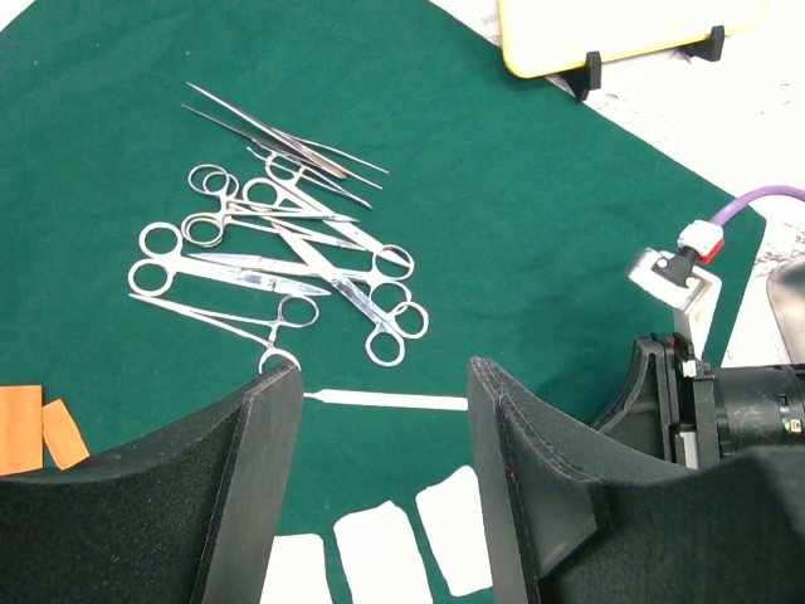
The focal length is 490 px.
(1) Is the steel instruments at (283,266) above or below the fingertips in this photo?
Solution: In the photo, the steel instruments at (283,266) is above the fingertips.
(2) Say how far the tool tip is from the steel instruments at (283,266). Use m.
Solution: About 0.226 m from the steel instruments at (283,266).
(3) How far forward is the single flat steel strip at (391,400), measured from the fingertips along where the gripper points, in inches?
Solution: It's 3.6 in.
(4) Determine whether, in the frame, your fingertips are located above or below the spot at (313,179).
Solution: The fingertips appear below the spot at (313,179) in the frame.
